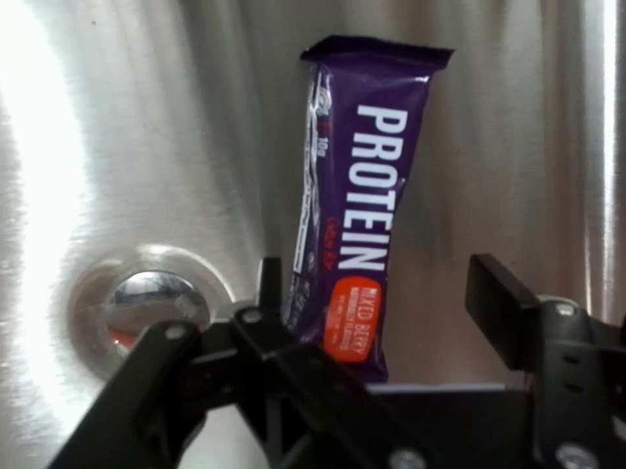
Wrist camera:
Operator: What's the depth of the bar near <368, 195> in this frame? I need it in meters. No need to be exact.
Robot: 0.17 m.
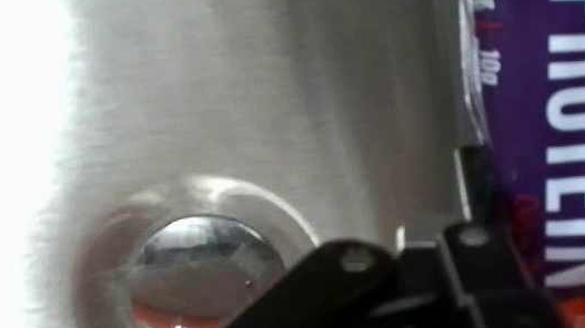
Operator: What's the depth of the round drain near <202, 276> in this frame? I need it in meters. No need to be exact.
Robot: 0.22 m.
